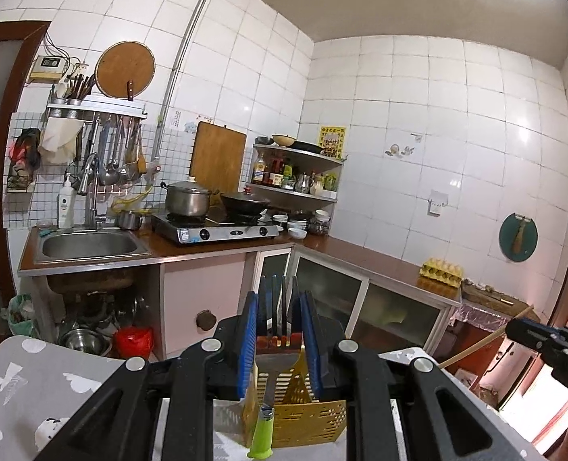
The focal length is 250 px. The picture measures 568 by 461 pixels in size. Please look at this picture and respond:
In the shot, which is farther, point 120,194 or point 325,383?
point 120,194

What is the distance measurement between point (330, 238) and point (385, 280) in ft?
2.598

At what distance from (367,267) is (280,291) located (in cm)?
135.2

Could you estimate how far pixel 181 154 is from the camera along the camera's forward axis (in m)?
1.439

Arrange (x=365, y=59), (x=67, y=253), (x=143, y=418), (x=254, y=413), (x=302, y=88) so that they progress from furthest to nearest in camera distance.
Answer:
1. (x=302, y=88)
2. (x=365, y=59)
3. (x=67, y=253)
4. (x=254, y=413)
5. (x=143, y=418)

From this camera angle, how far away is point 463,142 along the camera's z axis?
138.6 cm

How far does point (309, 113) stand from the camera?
218.3 cm

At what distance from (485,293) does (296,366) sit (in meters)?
1.513

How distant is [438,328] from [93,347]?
1.726m

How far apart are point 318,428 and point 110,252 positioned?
966 millimetres

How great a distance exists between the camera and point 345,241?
199.4 centimetres

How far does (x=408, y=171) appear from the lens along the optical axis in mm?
1673

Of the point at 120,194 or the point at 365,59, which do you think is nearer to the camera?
the point at 120,194

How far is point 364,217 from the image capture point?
190.8cm

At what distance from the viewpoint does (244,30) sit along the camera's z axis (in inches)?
57.25

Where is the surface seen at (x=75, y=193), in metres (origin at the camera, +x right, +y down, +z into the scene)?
(-1.085, -0.204, 0.951)

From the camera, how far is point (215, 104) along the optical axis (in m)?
1.521

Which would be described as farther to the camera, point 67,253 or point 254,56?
point 254,56

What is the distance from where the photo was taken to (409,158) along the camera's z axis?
1661 mm

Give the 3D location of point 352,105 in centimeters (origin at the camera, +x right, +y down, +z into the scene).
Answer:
(59.3, -108.4, 191.7)

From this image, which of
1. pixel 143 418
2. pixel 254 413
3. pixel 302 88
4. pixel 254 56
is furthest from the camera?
pixel 302 88

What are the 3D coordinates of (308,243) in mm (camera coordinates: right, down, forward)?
(165, 87, 1672)

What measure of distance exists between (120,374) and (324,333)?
0.236ft
